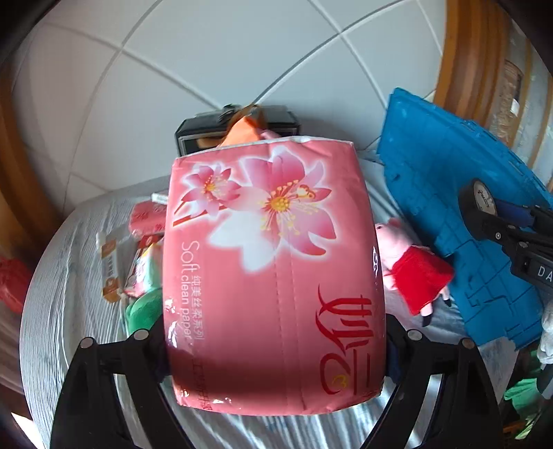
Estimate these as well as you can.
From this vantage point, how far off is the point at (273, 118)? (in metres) 0.428 m
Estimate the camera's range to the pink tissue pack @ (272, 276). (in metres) 0.076 m
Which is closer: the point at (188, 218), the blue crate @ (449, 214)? the point at (188, 218)
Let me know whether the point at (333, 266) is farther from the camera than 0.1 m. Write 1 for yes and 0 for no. 0
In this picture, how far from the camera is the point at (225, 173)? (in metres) 0.090 m
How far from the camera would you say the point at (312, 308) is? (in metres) 0.072 m
